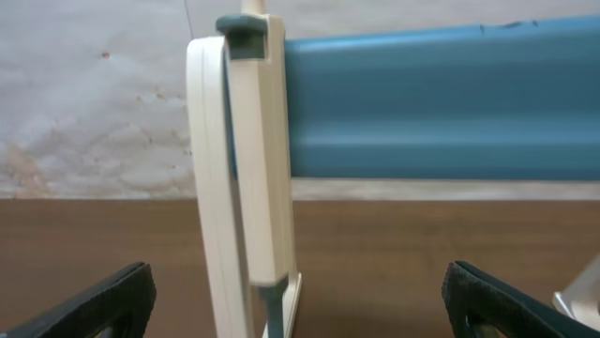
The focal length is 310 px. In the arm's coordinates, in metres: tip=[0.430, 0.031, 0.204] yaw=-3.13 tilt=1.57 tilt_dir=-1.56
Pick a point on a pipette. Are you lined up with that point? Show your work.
Pipette: pixel (255, 161)
Going straight down, the gripper lands: below the image
Error right in the image ≈ -0.021 m
Error up in the image ≈ 0.063 m
Image right, in the arm's axes = (cos(yaw), sin(yaw)) = (cos(-3.13), sin(-3.13)) = (-1.000, -0.012)
Image up, in the arm's axes = (-sin(yaw), cos(yaw)) = (0.012, -1.000)
Move = error right · image right + error up · image up = -0.021 · (-1.000, -0.012) + 0.063 · (0.012, -1.000) = (0.022, -0.063) m
New position = tip + move = (0.430, 0.031) + (0.022, -0.063) = (0.452, -0.032) m
Length of the move = √(0.022² + (-0.063)²) = 0.067 m
Lined up (within 0.02 m)? 0.067 ≥ 0.02, so no
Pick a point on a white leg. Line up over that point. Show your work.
White leg: pixel (208, 188)
Going straight down, the gripper lands: below the image
Error right in the image ≈ -0.055 m
Error up in the image ≈ 0.078 m
Image right, in the arm's axes = (cos(yaw), sin(yaw)) = (cos(-3.13), sin(-3.13)) = (-1.000, -0.012)
Image up, in the arm's axes = (-sin(yaw), cos(yaw)) = (0.012, -1.000)
Move = error right · image right + error up · image up = -0.055 · (-1.000, -0.012) + 0.078 · (0.012, -1.000) = (0.056, -0.077) m
New position = tip + move = (0.430, 0.031) + (0.056, -0.077) = (0.486, -0.046) m
Length of the move = √(0.056² + (-0.077)²) = 0.095 m
Lined up before moving (within 0.02 m)? 0.095 ≥ 0.02, so no
